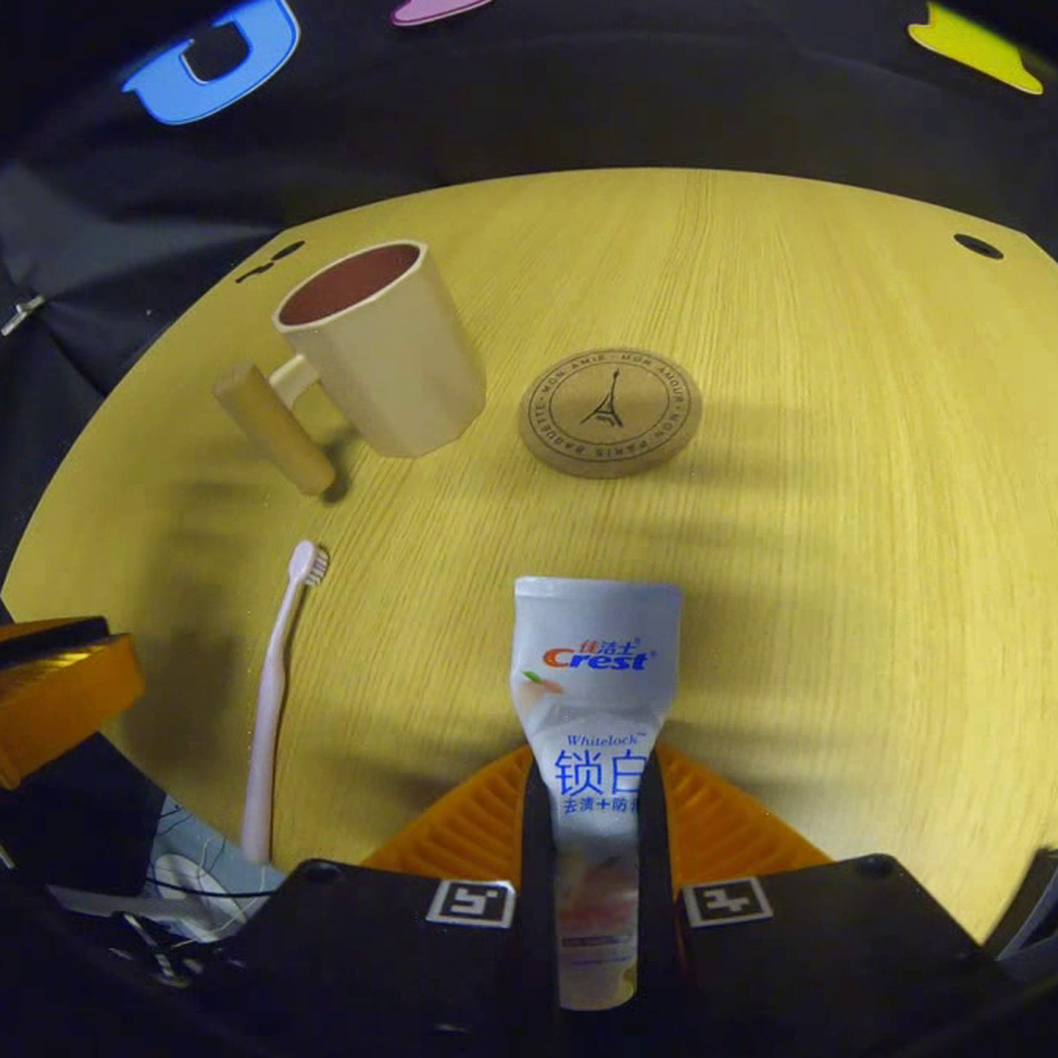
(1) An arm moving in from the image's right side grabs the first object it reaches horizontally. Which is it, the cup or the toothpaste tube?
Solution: The toothpaste tube
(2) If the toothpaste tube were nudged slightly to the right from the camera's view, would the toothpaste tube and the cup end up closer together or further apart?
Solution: Further apart
